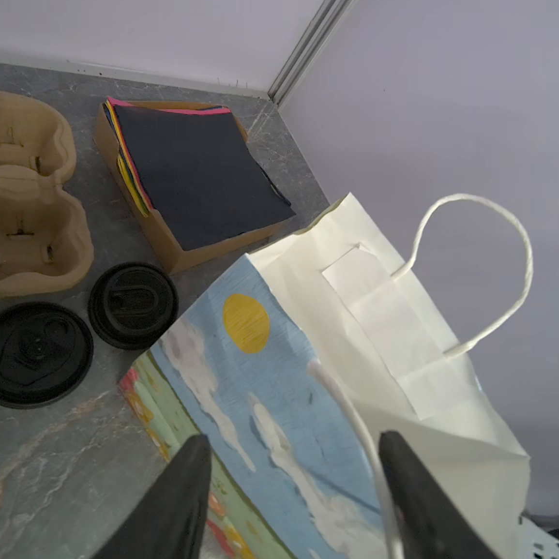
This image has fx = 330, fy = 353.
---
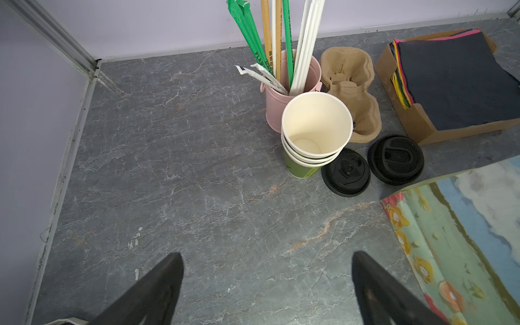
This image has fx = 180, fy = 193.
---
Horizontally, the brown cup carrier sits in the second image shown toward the right.
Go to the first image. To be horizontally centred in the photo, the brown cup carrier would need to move right.
